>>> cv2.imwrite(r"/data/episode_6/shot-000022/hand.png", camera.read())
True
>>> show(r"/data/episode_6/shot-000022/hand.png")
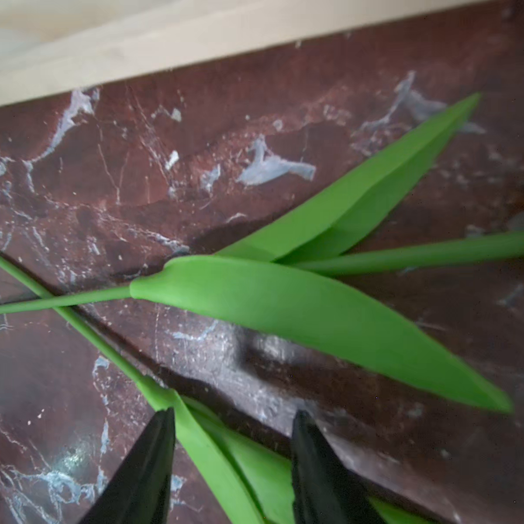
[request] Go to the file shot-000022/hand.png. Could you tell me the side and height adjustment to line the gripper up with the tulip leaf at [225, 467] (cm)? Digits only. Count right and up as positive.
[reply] (-0.2, -2.5)
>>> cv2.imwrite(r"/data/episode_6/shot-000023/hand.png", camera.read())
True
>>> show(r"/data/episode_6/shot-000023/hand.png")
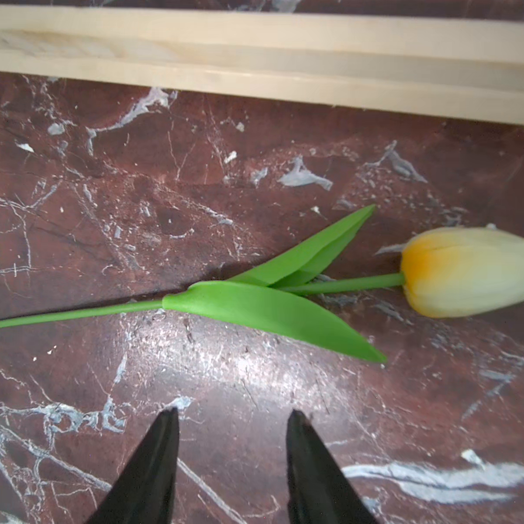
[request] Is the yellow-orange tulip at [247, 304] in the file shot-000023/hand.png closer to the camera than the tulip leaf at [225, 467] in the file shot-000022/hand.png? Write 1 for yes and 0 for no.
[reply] 0
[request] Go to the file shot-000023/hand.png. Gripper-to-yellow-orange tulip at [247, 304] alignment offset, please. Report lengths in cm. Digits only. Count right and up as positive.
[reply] (0.8, 0.3)
